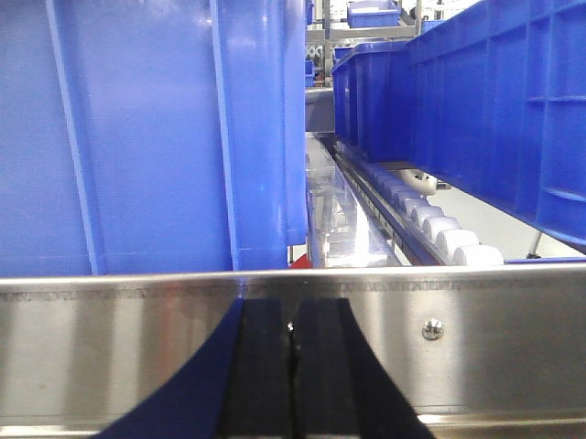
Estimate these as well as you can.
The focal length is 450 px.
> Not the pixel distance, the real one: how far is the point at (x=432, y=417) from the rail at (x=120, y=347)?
15.2 cm
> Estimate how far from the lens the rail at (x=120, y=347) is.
21.9 cm
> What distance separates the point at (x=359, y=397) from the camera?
7.3 cm
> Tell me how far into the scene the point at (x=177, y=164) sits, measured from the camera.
22.0 cm
